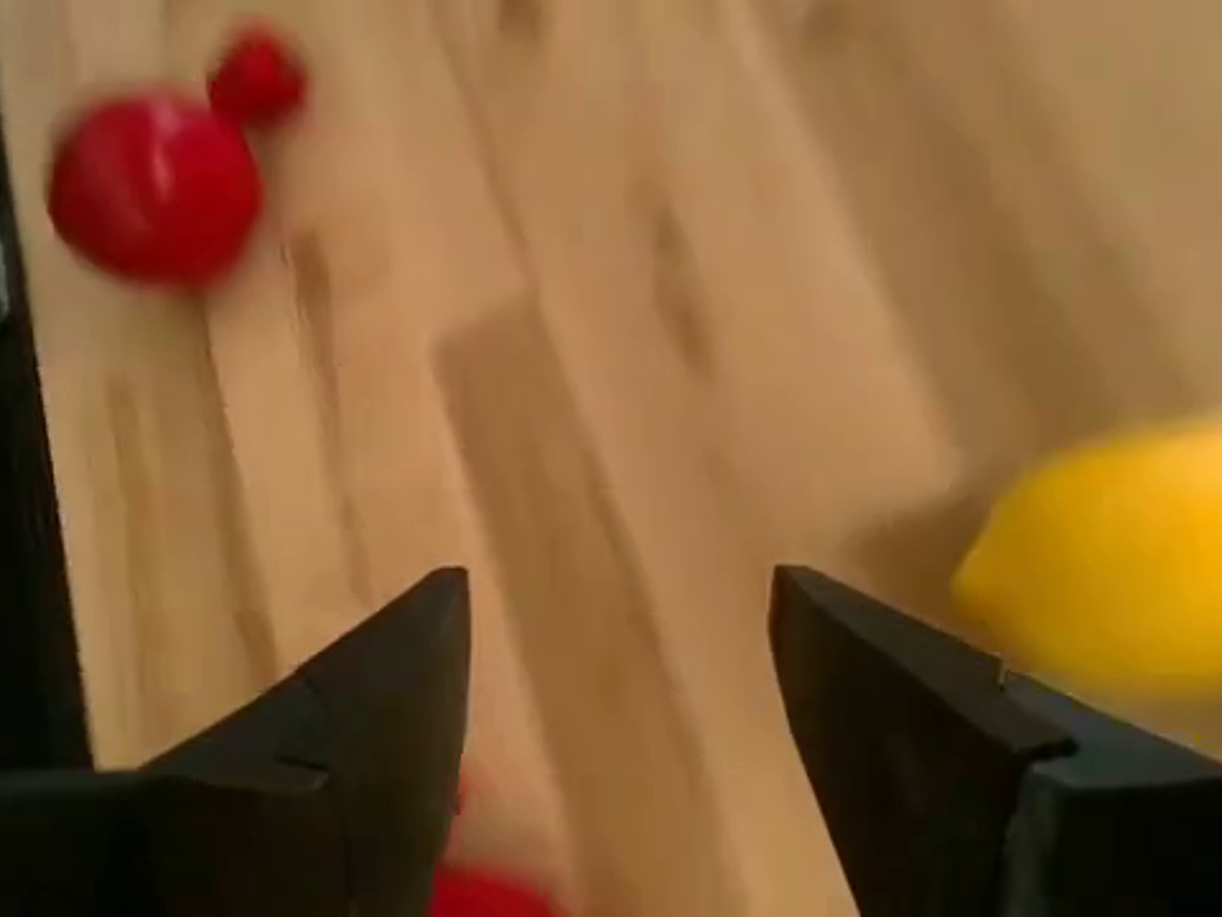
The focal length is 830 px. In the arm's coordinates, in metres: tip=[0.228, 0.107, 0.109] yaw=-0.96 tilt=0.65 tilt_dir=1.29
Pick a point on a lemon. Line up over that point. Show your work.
Lemon: pixel (1157, 582)
Where the gripper would land: (792, 589)
Offset right in the image ≈ 0.072 m
Offset up in the image ≈ 0.003 m
Image right, in the arm's axes = (cos(yaw), sin(yaw)) = (cos(-0.96), sin(-0.96)) = (0.574, -0.819)
Image up, in the arm's axes = (-sin(yaw), cos(yaw)) = (0.819, 0.574)
Move = offset right · image right + offset up · image up = 0.072 · (0.574, -0.819) + 0.003 · (0.819, 0.574) = (0.044, -0.057) m
New position = tip + move = (0.228, 0.107) + (0.044, -0.057) = (0.272, 0.050) m
Length of the move = √(0.044² + (-0.057)²) = 0.072 m
Lined up before moving (within 0.02 m)? 0.072 ≥ 0.02, so no
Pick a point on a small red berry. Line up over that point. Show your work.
Small red berry: pixel (255, 87)
Where the gripper would land: (792, 589)
Offset right in the image ≈ -0.175 m
Offset up in the image ≈ 0.174 m
Image right, in the arm's axes = (cos(yaw), sin(yaw)) = (cos(-0.96), sin(-0.96)) = (0.574, -0.819)
Image up, in the arm's axes = (-sin(yaw), cos(yaw)) = (0.819, 0.574)
Move = offset right · image right + offset up · image up = -0.175 · (0.574, -0.819) + 0.174 · (0.819, 0.574) = (0.042, 0.243) m
New position = tip + move = (0.228, 0.107) + (0.042, 0.243) = (0.270, 0.350) m
Length of the move = √(0.042² + 0.243²) = 0.247 m
Lined up before moving (within 0.02 m)? 0.247 ≥ 0.02, so no
